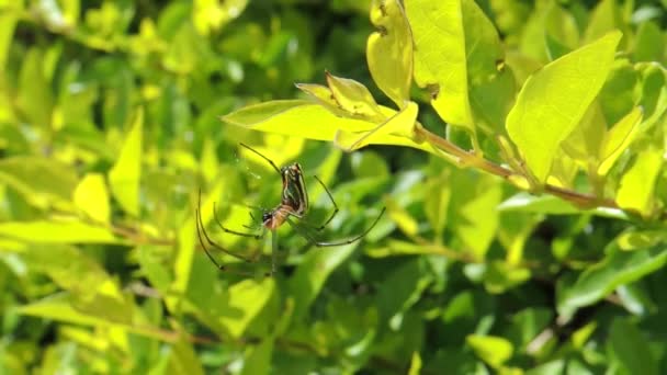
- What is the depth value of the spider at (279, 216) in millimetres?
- It's about 221 mm away.
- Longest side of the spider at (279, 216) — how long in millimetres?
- I make the spider at (279, 216) about 29 mm.
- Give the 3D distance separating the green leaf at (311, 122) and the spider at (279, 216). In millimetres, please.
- My estimate is 27 mm.
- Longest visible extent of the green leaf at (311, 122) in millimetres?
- I'd guess 31 mm.
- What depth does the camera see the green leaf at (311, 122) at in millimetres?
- Close to 199 mm.
